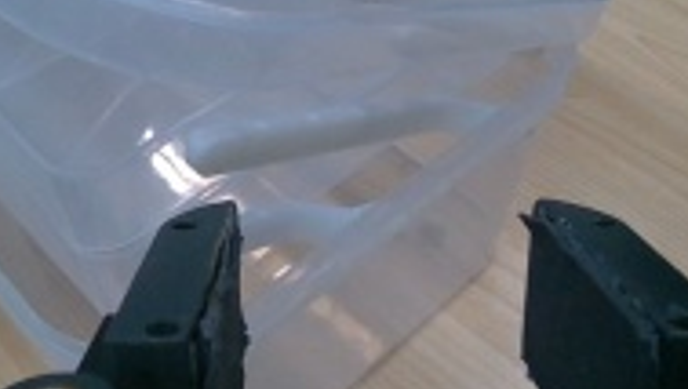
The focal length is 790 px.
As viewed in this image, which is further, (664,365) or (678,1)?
(678,1)

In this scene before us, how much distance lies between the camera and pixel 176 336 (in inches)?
2.81

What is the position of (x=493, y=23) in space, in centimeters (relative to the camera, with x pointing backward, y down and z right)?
(-21.8, -4.7, 4.0)

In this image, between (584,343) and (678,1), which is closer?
(584,343)

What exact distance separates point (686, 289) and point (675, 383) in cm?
1.2

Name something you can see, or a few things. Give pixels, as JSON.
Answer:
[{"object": "box", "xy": [100, 45]}]

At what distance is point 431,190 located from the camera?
21.0 cm

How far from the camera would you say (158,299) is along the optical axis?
0.078 meters

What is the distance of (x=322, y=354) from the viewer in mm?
270

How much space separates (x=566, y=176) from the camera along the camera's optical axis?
352mm

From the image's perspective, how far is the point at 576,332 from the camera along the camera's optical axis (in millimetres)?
88

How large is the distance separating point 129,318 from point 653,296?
2.01 inches

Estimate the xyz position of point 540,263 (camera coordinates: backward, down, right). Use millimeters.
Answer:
(-98, 9, 24)

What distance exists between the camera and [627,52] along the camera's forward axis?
1.340ft

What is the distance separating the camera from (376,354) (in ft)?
0.934

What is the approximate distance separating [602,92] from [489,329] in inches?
5.94
